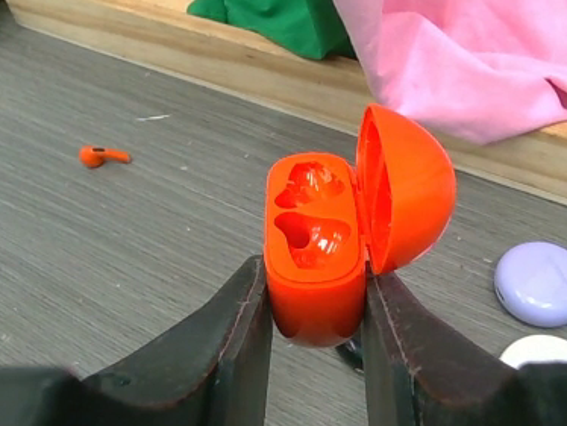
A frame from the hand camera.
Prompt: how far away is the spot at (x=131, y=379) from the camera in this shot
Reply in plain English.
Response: The spot at (x=131, y=379) sits 7.7 cm from the camera.

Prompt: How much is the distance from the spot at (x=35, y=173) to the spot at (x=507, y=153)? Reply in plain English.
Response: distance from the spot at (x=35, y=173) to the spot at (x=507, y=153) is roughly 30.8 cm

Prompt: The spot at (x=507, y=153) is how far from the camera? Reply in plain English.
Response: The estimated depth of the spot at (x=507, y=153) from the camera is 35.1 cm.

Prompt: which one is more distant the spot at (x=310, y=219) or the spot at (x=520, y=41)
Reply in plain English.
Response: Between the spot at (x=310, y=219) and the spot at (x=520, y=41), the one lying at greater depth is the spot at (x=520, y=41).

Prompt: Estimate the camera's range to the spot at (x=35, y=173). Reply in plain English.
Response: In camera coordinates, the spot at (x=35, y=173) has a depth of 41.1 cm.

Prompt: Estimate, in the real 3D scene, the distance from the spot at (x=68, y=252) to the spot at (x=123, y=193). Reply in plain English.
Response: As the crow flies, the spot at (x=68, y=252) to the spot at (x=123, y=193) is 5.3 cm.

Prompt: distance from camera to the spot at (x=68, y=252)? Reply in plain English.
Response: The spot at (x=68, y=252) appears at a camera distance of 36.3 cm.

